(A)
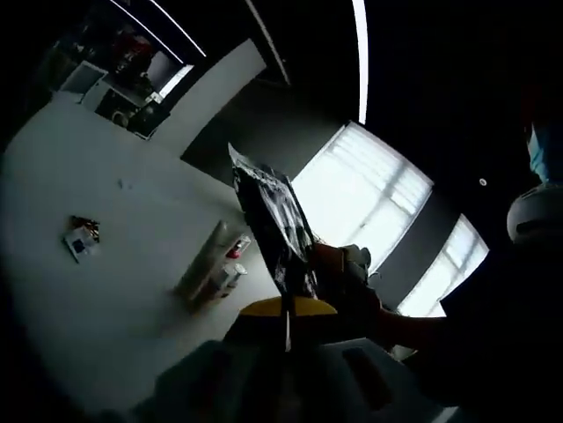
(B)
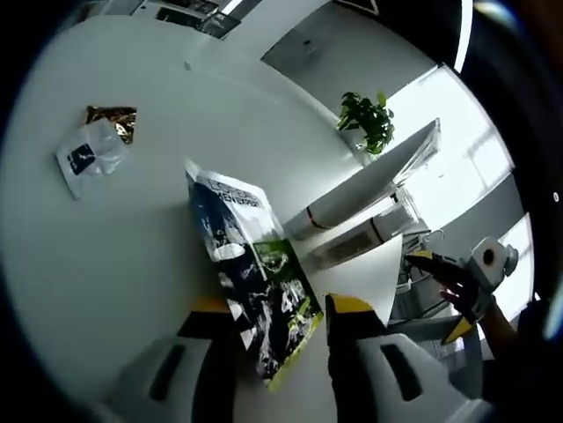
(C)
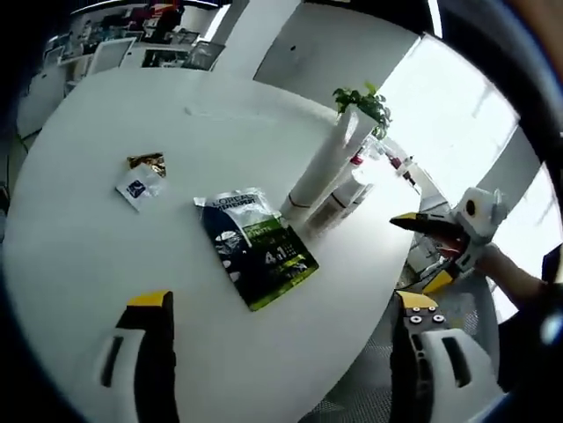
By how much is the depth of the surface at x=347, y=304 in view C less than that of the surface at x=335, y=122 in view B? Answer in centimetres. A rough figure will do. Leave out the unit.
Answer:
90
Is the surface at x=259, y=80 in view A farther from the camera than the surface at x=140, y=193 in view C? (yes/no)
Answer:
Yes.
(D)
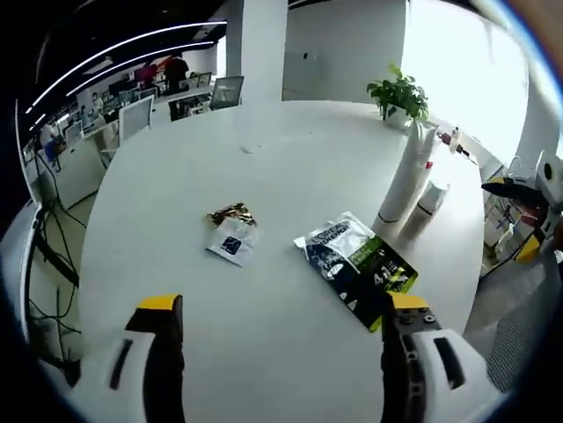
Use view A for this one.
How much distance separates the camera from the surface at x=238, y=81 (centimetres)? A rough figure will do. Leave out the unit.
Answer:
249
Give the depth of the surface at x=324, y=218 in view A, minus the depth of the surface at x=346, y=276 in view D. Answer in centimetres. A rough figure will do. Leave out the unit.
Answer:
237
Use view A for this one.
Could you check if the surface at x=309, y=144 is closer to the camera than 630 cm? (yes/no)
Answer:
Yes.
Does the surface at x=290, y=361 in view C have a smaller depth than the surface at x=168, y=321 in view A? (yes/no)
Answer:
Yes.
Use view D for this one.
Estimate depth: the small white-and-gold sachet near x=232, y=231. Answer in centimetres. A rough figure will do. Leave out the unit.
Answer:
26
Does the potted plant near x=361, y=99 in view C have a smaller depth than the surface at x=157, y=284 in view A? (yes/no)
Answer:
No.
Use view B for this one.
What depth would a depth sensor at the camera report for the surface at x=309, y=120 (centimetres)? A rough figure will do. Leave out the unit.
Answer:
58
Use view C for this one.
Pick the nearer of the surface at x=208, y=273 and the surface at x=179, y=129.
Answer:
surface at x=208, y=273
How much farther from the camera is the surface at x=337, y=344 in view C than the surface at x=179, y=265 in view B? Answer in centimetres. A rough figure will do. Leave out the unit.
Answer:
8
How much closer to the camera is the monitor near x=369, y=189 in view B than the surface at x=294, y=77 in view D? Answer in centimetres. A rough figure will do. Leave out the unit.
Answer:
261
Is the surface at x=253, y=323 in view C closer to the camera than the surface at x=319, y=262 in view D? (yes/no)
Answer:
Yes.
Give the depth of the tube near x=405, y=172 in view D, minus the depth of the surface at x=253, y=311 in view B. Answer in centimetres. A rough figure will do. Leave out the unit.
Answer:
9
